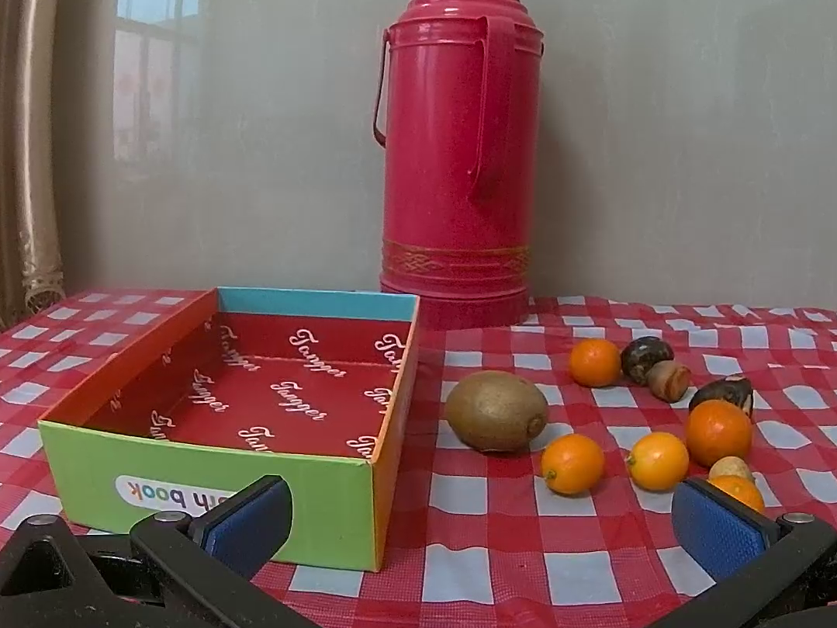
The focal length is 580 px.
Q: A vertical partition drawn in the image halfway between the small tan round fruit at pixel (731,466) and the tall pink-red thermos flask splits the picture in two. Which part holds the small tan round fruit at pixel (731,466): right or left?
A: right
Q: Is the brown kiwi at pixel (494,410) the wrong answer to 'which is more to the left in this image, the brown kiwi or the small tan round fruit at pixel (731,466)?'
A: no
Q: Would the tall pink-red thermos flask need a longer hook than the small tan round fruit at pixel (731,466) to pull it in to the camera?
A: yes
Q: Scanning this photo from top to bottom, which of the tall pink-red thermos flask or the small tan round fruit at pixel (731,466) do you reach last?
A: the small tan round fruit
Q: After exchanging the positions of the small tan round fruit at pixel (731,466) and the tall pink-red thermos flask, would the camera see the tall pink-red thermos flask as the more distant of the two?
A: no
